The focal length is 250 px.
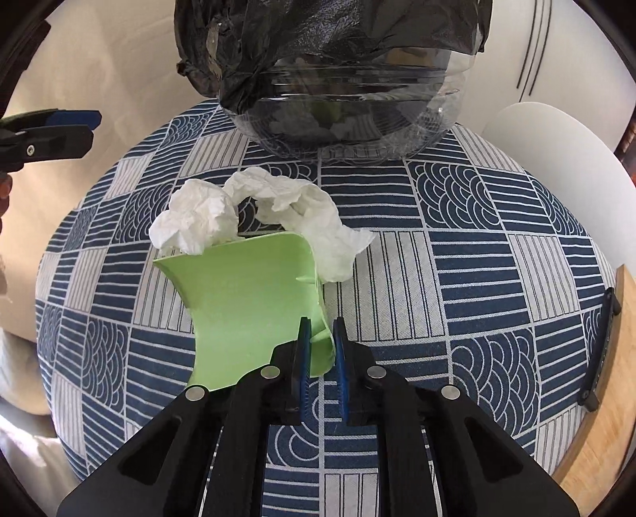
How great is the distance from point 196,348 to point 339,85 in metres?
0.18

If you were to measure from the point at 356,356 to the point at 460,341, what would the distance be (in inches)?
3.05

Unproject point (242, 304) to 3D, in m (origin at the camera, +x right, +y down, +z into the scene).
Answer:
(-0.040, 0.021, 0.126)

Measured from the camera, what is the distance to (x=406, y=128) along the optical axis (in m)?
0.16

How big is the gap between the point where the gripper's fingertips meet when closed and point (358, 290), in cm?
3.4

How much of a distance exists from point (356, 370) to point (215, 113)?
1.142 feet

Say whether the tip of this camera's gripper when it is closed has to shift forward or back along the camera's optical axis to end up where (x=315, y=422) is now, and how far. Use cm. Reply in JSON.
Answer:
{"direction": "back", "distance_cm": 1.8}

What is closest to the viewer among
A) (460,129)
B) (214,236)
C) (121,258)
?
(214,236)

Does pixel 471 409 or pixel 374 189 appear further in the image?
pixel 374 189

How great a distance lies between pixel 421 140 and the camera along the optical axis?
0.17m

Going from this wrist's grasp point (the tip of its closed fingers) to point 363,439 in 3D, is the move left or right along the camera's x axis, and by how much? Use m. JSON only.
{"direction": "right", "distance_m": 0.024}

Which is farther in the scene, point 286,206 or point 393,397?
point 286,206

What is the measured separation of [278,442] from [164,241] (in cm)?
11.5

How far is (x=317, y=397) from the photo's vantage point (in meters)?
0.12

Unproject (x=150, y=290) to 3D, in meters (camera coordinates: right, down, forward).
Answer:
(-0.128, 0.020, 0.156)

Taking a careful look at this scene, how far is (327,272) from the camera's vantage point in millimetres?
138

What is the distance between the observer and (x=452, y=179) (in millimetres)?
176

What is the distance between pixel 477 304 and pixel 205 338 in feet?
0.56

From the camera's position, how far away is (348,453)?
0.10 metres

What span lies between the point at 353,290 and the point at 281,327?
0.05 meters

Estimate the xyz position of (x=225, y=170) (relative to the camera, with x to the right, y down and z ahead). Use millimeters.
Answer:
(-85, -86, 204)

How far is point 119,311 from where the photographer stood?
15.1cm

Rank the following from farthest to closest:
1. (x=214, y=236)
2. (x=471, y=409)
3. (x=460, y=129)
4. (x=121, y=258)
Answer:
1. (x=460, y=129)
2. (x=121, y=258)
3. (x=214, y=236)
4. (x=471, y=409)

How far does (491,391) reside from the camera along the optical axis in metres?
0.10

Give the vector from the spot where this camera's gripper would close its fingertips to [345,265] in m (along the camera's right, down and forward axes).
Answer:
(0.015, -0.036, 0.010)

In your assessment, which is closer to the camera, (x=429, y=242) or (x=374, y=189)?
(x=429, y=242)

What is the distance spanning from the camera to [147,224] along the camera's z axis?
0.19m
